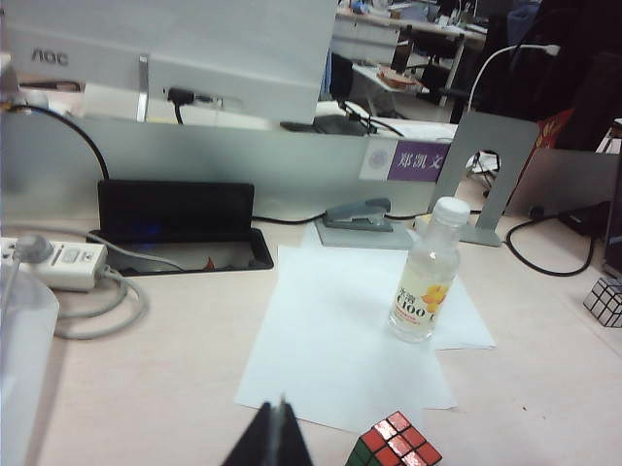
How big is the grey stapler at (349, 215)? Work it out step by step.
True size: about 11.3 cm
Edges: (325, 215), (384, 215)
Apparent size = 384 - 325 = 59 px
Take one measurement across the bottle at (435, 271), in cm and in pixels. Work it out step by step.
True size: about 6.1 cm
Edges: (407, 260), (453, 278)
Apparent size = sqrt((453 - 407)^2 + (278 - 260)^2) = 49 px
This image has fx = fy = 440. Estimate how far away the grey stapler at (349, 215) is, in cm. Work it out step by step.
Depth = focal length * true size / apparent size = 440 * 11.3 / 59 = 84.3 cm
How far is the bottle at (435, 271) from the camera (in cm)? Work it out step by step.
Depth = focal length * true size / apparent size = 440 * 6.1 / 49 = 54.8 cm
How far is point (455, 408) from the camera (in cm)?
52.8
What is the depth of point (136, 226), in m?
0.693
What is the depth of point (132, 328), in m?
0.539
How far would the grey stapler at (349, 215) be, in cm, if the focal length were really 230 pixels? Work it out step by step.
Depth = focal length * true size / apparent size = 230 * 11.3 / 59 = 44.1 cm
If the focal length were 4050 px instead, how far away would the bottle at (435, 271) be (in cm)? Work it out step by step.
Depth = focal length * true size / apparent size = 4050 * 6.1 / 49 = 504.2 cm
